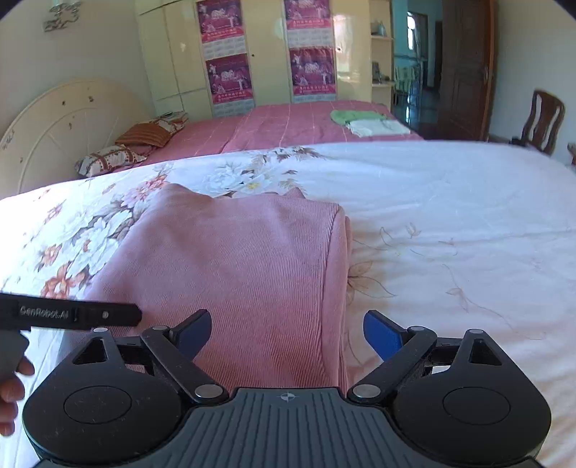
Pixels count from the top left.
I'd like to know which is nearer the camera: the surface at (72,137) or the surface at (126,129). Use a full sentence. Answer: Comparing the surface at (72,137) with the surface at (126,129), the nearer to the camera is the surface at (72,137).
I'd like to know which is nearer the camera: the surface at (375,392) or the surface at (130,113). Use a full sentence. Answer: Comparing the surface at (375,392) with the surface at (130,113), the nearer to the camera is the surface at (375,392).
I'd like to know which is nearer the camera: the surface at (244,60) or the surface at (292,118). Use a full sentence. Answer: Comparing the surface at (244,60) with the surface at (292,118), the nearer to the camera is the surface at (292,118).
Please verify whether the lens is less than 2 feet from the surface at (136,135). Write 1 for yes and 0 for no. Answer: 0
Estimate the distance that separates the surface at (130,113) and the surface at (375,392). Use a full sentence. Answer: distance from the surface at (130,113) to the surface at (375,392) is roughly 8.0 feet
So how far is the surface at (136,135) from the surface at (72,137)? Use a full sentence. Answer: The straight-line distance between the surface at (136,135) and the surface at (72,137) is 1.5 feet.
